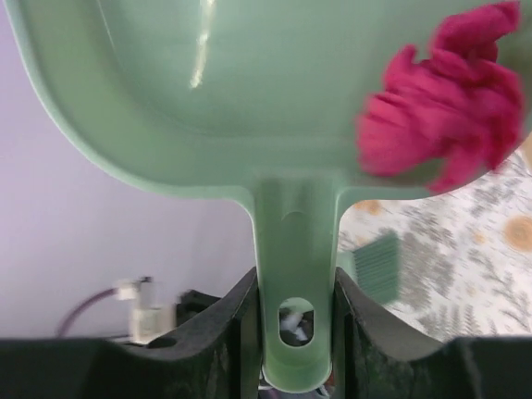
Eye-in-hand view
Can you estimate how wide the dustpan handle actually is in cm? Answer: 2.4 cm
How far does the pale green dustpan at (228, 99) sit from the dustpan handle at (294, 221) in cm? Answer: 4.6 cm
Which sits closer to the camera, the dustpan handle or the green brush, in this frame? Answer: the dustpan handle
